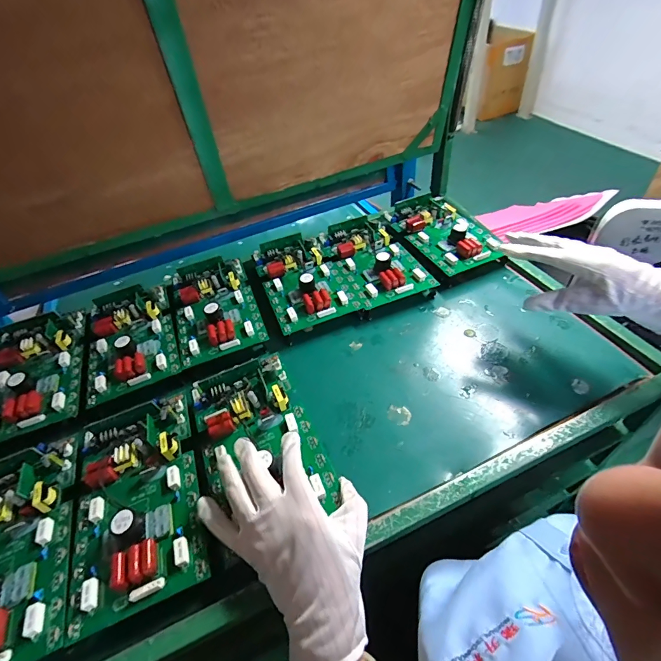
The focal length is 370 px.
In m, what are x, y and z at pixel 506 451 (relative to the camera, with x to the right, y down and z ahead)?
(0.192, 0.132, 0.408)

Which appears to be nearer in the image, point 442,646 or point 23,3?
point 442,646

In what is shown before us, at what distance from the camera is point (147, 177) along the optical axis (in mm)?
549

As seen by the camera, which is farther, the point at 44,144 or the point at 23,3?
the point at 44,144

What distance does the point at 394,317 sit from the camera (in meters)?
0.575

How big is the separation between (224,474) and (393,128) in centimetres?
59.9

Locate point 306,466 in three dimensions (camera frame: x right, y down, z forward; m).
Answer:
(-0.025, 0.143, 0.394)

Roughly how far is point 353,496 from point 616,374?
37.0cm

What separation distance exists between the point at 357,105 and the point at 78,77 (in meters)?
0.374

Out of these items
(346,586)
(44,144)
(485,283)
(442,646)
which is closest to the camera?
(442,646)

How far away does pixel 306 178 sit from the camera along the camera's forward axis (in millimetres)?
626

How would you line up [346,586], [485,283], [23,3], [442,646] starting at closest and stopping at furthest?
[442,646], [346,586], [23,3], [485,283]

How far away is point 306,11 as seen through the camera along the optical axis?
0.464 meters

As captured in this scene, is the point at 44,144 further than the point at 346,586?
Yes

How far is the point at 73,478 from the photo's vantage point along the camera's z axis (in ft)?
1.410

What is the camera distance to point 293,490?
33.9 centimetres

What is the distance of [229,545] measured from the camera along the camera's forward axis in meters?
0.338

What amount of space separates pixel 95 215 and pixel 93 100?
0.153m

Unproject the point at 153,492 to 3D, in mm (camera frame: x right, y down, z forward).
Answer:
(-189, 173, 399)

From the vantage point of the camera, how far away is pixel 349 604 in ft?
0.984

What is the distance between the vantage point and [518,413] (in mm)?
452

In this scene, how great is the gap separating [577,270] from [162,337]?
1.801ft

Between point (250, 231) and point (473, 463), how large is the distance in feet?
2.163
